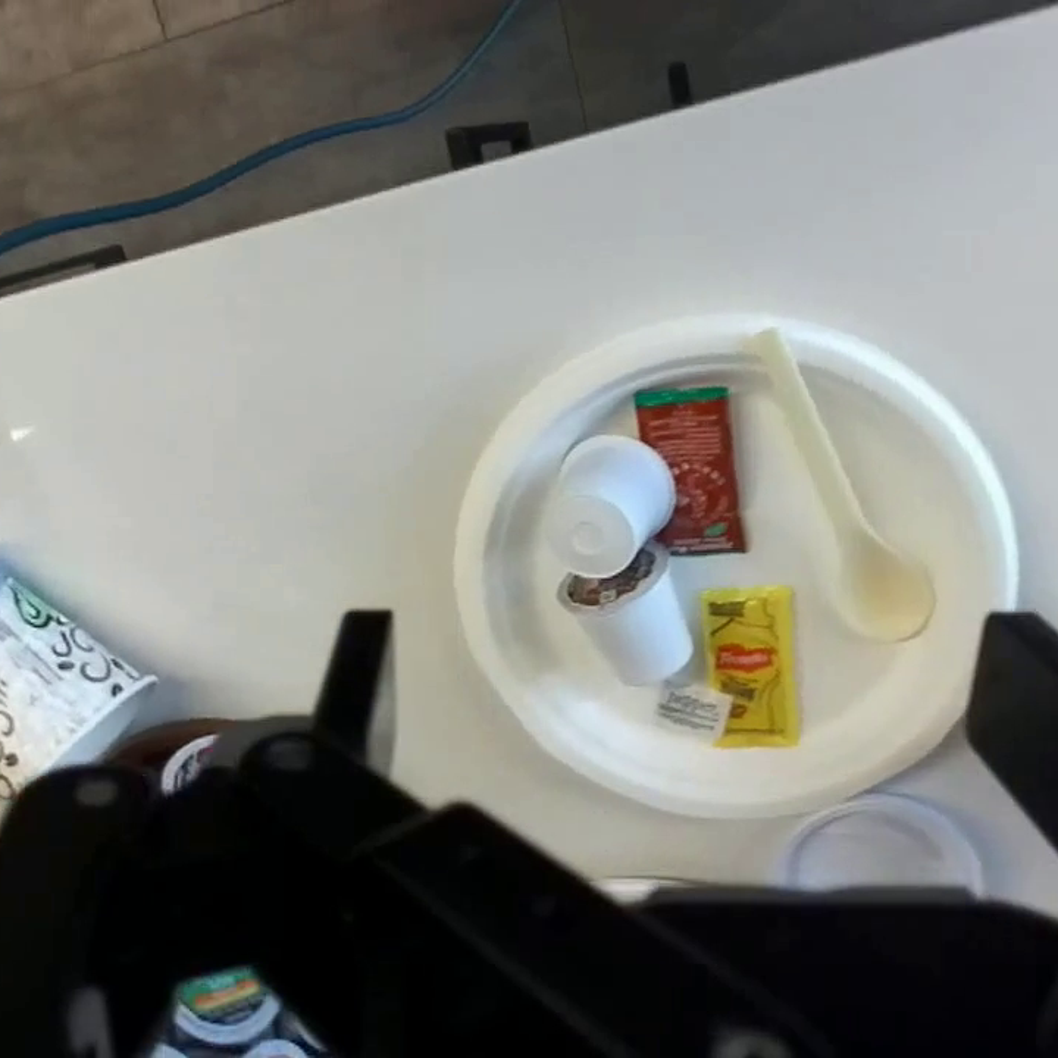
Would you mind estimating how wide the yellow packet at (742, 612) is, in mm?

36

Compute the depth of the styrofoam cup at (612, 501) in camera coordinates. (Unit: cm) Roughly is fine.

40

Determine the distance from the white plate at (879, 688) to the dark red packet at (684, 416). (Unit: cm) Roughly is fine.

15

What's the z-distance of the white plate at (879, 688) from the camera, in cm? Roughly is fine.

46

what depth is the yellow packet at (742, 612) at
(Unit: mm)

461

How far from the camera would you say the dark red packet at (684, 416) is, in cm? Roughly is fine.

43

